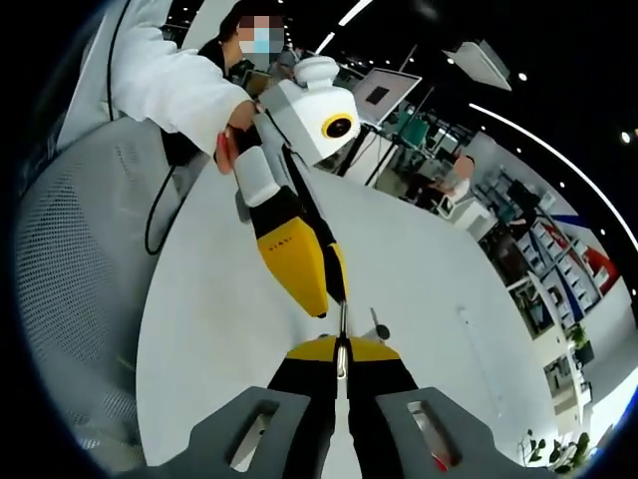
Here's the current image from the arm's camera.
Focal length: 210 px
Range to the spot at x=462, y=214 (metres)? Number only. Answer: 2.913
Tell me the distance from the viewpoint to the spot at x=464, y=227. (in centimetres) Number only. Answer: 314.0
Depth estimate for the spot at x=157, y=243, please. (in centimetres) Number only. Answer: 22.1
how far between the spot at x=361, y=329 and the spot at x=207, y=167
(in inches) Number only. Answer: 16.4
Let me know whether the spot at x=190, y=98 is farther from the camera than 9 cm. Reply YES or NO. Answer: YES
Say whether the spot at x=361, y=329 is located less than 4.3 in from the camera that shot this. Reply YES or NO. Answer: NO
